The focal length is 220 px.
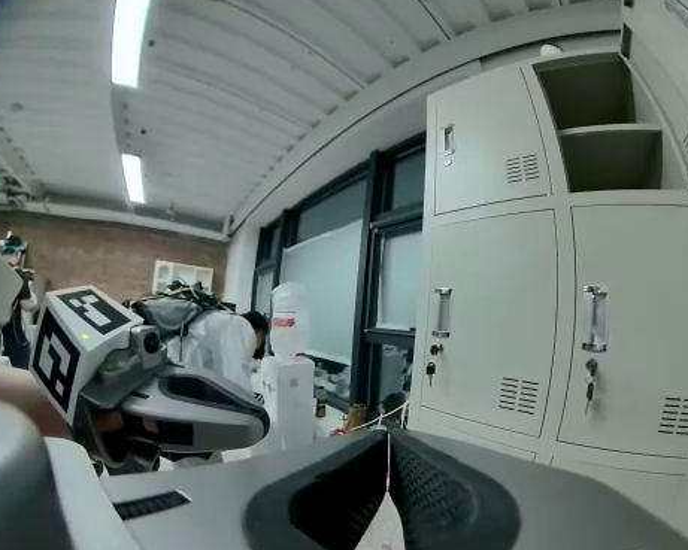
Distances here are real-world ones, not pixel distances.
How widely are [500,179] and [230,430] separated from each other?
590 mm

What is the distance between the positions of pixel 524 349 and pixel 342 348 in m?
1.761

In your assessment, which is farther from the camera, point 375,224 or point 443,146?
point 375,224

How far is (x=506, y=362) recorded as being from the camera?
323 millimetres

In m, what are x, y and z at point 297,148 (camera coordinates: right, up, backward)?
(-0.538, 1.410, -2.466)

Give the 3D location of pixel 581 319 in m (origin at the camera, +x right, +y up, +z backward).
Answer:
(0.380, -0.055, -0.242)

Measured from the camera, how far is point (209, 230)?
4401mm

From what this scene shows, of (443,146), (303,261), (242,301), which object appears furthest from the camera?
(242,301)

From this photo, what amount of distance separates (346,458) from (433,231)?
1.729ft

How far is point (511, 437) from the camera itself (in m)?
0.273

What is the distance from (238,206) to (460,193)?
4314 millimetres

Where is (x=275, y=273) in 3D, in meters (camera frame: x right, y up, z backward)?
(-0.955, 0.034, -3.189)

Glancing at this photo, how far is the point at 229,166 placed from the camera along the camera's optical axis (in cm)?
287.2

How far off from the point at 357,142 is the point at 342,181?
22.03 inches

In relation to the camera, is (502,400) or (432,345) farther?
(432,345)

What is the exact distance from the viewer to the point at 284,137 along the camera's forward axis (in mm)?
2375

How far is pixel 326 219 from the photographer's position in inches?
105.33

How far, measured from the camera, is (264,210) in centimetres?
357.3

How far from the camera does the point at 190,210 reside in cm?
414.1

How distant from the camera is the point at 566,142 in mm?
356

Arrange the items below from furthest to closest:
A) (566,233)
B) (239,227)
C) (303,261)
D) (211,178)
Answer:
(239,227) > (211,178) > (303,261) > (566,233)

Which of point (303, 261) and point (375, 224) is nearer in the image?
point (375, 224)

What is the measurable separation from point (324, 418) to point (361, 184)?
7.191ft
